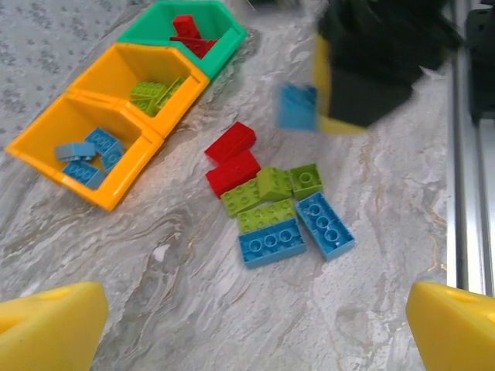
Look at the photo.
### Estimate depth: the small blue brick at (69,152). In cm, please. Format: JSON
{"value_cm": 42.7}

### To grasp the light blue lego at (275,243), what opening width is needed, in cm? Format: JSON
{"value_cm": 3.5}

### Can you estimate how long the light blue lego at (275,243) is, in cm? Format: JSON
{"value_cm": 6.3}

### Judging from the image, how far is the translucent lime-green studded plastic brick at (261,216) from the light blue lego at (275,243), in cm? Format: JSON
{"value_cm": 4.4}

